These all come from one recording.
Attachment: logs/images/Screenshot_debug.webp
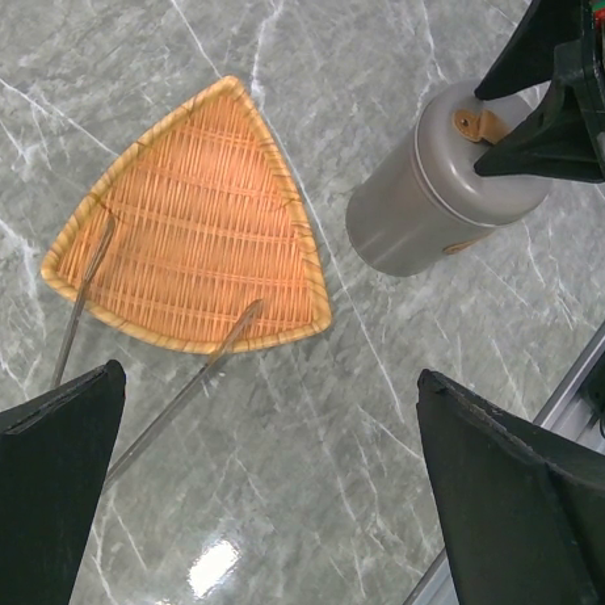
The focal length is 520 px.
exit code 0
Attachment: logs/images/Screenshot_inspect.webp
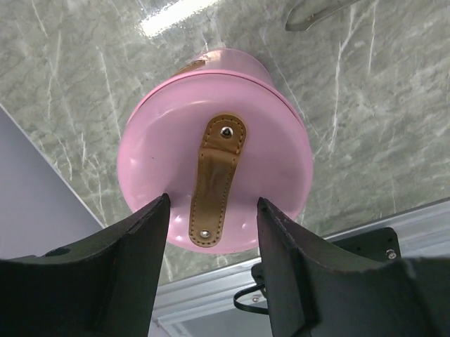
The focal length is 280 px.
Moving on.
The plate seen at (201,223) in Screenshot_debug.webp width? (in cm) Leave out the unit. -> 20.1
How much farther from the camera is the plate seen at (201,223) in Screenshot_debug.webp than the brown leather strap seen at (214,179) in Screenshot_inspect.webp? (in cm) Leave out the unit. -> 32.3
